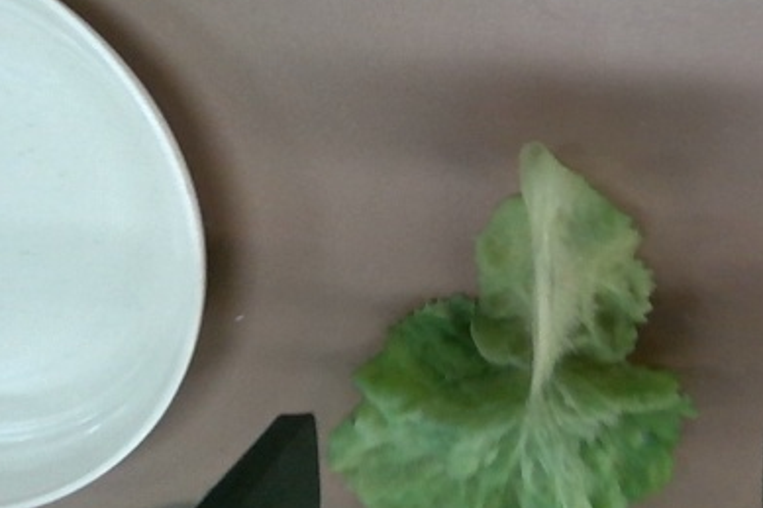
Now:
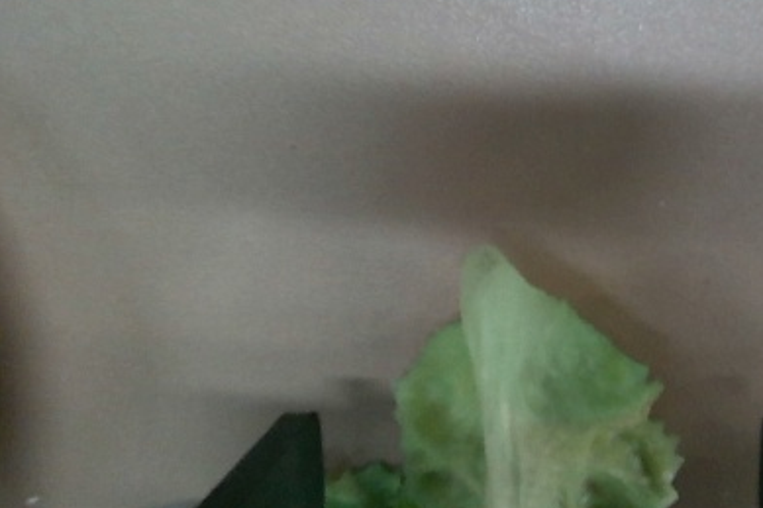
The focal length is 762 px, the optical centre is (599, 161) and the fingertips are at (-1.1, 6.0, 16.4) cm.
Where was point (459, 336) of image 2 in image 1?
[518, 199]
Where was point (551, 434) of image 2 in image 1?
[572, 257]
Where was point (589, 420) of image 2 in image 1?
[595, 250]
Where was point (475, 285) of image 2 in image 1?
[528, 163]
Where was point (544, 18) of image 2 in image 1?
[566, 5]
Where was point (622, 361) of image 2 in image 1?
[615, 213]
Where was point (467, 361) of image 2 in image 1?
[522, 215]
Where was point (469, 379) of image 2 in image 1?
[524, 226]
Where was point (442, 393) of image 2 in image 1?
[504, 241]
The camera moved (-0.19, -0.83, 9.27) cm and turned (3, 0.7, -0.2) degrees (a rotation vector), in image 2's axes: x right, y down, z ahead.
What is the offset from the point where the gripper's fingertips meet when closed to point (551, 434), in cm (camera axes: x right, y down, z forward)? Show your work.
Same point in image 1: (572, 257)
Lens distortion: small
Without the rotation = (572, 257) rotated by (-3, -0.7, 0.2) degrees = (562, 298)
Shift in y = 298 - 434 = -136 px
Pixels from centre = 298 - 161 = 137 px
Depth = (focal length * move down - pixels from centre * move ahead) / shift = (762 * (-0.83) - 137 * 9.27) / (-136) = (-632.46 - 1269.99) / (-136) = -1902.45 / (-136) = 14.0 cm
Right of the camera = (x - centre x) * depth / focal length = (551 - 599) * 14.0 / 762 = -0.9 cm
Down from the camera = (y - centre y) * depth / focal length = (434 - 161) * 14.0 / 762 = 5.0 cm
Offset = (right, down, depth) - fingertips = (-0.9, 5.0, 14.0) - (-1.1, 6.0, 16.4) = (0.2, -1.0, -2.4) cm
Between the fingers? maybe
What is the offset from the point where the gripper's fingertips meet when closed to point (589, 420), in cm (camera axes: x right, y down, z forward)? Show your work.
Same point in image 1: (595, 250)
Lens distortion: small
Without the rotation = (595, 250) rotated by (-3, -0.7, 0.2) degrees = (585, 291)
Shift in y = 291 - 420 = -129 px
Pixels from centre = 291 - 161 = 130 px
Depth = (focal length * move down - pixels from centre * move ahead) / shift = (762 * (-0.83) - 130 * 9.27) / (-129) = (-632.46 - 1205.1) / (-129) = -1837.56 / (-129) = 14.2 cm
Right of the camera = (x - centre x) * depth / focal length = (589 - 599) * 14.2 / 762 = -0.2 cm
Down from the camera = (y - centre y) * depth / focal length = (420 - 161) * 14.2 / 762 = 4.8 cm
Offset = (right, down, depth) - fingertips = (-0.2, 4.8, 14.2) - (-1.1, 6.0, 16.4) = (0.9, -1.2, -2.2) cm
Between the fingers? maybe
